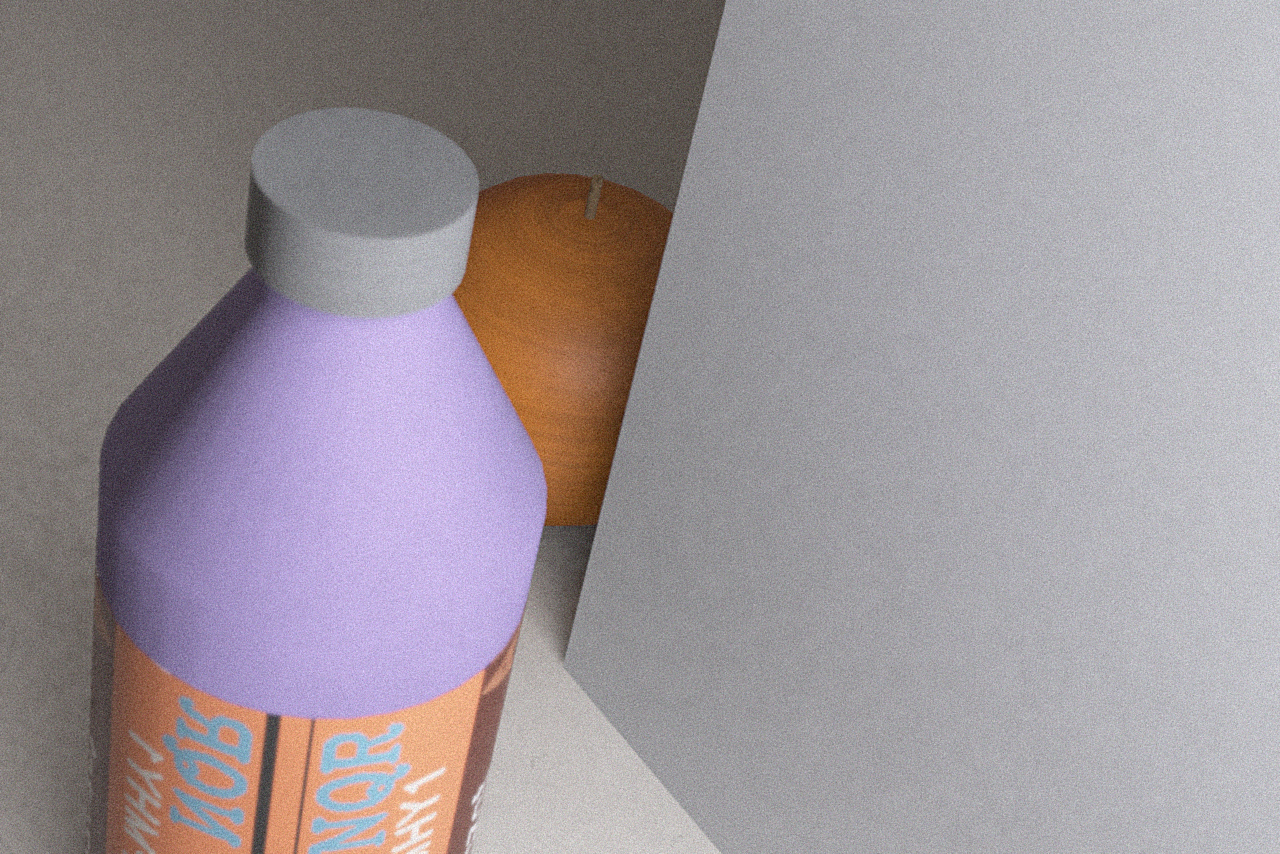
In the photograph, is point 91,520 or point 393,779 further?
point 91,520

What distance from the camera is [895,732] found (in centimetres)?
37.4

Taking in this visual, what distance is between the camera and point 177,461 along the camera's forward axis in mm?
290

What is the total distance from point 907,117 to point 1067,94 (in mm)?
34

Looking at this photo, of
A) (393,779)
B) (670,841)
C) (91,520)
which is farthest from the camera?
(91,520)

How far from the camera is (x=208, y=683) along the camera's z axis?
11.75 inches

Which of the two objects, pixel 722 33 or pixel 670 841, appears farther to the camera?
pixel 670 841

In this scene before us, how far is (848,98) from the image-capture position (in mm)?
339

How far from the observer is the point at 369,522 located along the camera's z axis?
287 mm

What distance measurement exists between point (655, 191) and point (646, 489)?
210 mm

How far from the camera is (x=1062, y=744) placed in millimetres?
340

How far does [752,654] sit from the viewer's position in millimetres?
403

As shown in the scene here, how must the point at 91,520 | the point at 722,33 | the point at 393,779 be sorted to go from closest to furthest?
the point at 393,779 → the point at 722,33 → the point at 91,520

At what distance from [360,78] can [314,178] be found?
360 millimetres

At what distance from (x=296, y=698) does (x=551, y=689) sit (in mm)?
163

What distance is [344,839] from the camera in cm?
32.0

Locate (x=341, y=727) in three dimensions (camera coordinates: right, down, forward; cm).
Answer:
(-4.3, 4.3, 30.2)

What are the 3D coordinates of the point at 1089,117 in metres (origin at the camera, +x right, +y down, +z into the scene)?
(0.064, -0.044, 0.300)

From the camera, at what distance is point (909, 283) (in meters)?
0.339

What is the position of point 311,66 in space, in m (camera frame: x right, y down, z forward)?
(-0.097, -0.107, 0.626)

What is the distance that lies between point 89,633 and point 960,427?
0.663 feet

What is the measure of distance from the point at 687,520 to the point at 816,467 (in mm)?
44
